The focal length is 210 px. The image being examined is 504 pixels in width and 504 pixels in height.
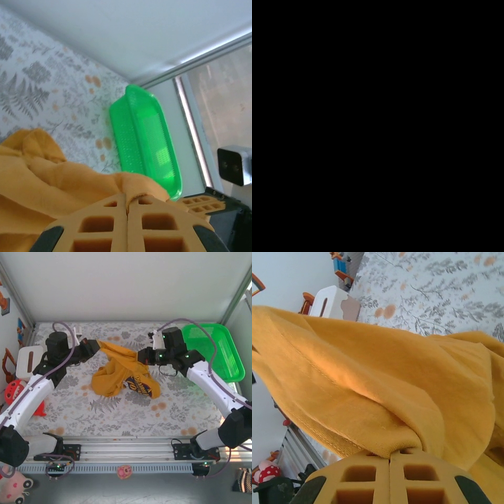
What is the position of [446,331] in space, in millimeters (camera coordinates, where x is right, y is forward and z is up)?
(129, 381, 87)

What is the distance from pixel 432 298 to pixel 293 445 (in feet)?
2.05

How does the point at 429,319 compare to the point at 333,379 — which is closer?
the point at 333,379

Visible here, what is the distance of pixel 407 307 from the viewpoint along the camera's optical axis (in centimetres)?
47.1

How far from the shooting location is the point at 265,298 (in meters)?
0.61

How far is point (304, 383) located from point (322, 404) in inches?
0.66

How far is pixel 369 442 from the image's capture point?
0.08 m

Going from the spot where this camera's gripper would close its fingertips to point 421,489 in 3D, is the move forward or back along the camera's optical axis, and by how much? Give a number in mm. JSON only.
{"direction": "back", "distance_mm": 35}

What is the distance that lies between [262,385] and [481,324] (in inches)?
25.39

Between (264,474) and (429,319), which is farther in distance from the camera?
(264,474)

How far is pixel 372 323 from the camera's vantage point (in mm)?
553

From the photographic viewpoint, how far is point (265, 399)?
690 mm

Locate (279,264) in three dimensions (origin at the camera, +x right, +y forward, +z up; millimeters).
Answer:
(-283, 604, 327)

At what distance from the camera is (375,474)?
72 mm

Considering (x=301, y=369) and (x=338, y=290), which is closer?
(x=301, y=369)

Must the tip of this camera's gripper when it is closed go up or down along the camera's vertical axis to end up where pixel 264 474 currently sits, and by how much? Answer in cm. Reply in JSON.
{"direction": "down", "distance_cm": 27.9}

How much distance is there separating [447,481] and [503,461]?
0.766ft

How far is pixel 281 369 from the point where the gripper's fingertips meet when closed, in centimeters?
7.4

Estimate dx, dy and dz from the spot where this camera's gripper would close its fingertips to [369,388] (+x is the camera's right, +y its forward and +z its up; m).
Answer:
(-0.009, 0.002, 0.029)

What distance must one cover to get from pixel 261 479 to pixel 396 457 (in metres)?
0.78

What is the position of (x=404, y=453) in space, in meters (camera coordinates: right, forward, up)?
(0.010, 0.080, -0.029)

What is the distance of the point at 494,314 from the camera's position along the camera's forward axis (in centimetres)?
32.5

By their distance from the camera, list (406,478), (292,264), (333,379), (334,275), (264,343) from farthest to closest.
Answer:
1. (334,275)
2. (292,264)
3. (264,343)
4. (333,379)
5. (406,478)

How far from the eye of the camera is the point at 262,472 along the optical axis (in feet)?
2.26

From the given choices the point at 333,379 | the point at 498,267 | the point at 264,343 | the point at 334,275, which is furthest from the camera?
the point at 334,275

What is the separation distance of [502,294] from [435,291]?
137mm

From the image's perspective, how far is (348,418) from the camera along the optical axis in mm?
91
